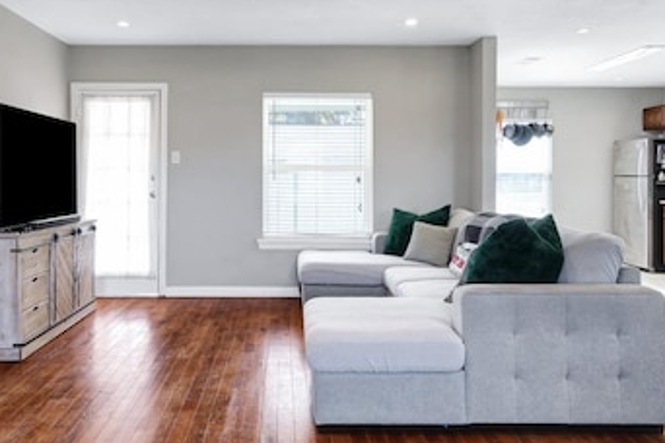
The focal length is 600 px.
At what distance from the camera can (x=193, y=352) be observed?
402 centimetres

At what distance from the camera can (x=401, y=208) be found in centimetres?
603

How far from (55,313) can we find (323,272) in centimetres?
204

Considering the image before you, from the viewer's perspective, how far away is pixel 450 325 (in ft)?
10.00

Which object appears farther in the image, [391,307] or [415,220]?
[415,220]

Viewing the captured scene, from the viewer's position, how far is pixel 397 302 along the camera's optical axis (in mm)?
3483

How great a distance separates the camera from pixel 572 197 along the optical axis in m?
8.74

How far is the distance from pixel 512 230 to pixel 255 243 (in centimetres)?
317

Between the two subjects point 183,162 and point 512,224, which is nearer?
point 512,224

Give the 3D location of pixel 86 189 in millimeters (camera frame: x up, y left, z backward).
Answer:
(315, 2430, -5705)

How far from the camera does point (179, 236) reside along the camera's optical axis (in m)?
5.78

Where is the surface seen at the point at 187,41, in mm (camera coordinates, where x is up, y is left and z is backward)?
(1711, 1380, -5530)

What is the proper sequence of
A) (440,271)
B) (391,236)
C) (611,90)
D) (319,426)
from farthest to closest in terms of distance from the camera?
(611,90) > (391,236) > (440,271) > (319,426)

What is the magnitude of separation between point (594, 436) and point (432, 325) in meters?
0.86

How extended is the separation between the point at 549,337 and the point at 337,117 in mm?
3526

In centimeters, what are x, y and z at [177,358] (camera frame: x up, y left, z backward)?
(-88, 101, -387)

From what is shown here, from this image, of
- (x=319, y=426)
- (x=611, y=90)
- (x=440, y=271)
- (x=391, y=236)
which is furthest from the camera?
(x=611, y=90)

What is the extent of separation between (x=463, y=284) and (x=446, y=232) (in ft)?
6.33

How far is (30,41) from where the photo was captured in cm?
471

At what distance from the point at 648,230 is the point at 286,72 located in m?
5.22

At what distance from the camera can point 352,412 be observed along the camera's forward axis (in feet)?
9.36

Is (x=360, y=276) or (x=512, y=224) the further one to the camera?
(x=360, y=276)

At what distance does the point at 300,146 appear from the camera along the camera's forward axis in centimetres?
595
